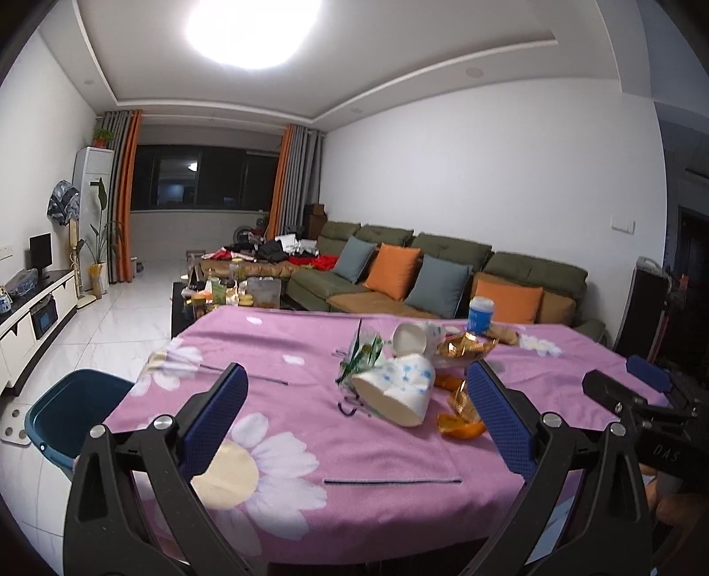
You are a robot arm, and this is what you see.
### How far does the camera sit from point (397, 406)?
Its depth is about 22 cm.

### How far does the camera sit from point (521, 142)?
Its depth is about 155 cm.

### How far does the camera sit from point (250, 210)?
Its depth is about 479 cm.

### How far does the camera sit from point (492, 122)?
Its depth is about 172 cm.

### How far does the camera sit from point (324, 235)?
Its depth is about 338 cm.

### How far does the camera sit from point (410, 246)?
Its depth is about 230 cm.

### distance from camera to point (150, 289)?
It's roughly 264 cm from the lens.

